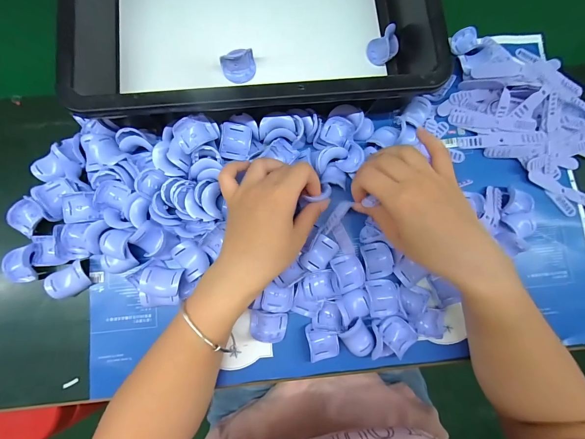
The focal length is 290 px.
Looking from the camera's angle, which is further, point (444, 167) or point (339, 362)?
point (339, 362)

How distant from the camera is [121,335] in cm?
30.5

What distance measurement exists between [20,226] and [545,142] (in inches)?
22.60

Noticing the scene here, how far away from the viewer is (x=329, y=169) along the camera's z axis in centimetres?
32.0

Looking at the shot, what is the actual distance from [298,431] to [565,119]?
47.3 cm

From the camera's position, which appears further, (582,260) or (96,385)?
(582,260)

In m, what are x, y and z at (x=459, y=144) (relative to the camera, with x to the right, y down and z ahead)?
(0.193, -0.087, 0.338)

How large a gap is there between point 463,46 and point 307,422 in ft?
1.58

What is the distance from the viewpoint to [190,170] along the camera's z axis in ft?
0.98

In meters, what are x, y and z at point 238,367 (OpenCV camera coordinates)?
(-0.056, 0.153, 0.301)

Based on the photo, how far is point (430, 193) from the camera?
24.6 centimetres

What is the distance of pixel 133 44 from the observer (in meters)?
0.34

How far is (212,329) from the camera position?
0.24 m

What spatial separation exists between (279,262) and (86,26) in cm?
28.9

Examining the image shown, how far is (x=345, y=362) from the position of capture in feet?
1.02

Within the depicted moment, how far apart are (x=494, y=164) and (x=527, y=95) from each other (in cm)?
7.8

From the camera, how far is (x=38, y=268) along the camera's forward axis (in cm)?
29.9

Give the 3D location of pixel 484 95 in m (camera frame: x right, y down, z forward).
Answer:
(0.222, -0.144, 0.338)

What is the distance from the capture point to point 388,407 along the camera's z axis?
0.37 meters

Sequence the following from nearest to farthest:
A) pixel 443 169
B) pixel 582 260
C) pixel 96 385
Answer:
1. pixel 443 169
2. pixel 96 385
3. pixel 582 260

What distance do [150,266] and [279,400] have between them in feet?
0.74

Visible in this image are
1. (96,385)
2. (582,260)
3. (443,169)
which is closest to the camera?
(443,169)

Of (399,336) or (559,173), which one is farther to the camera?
(559,173)
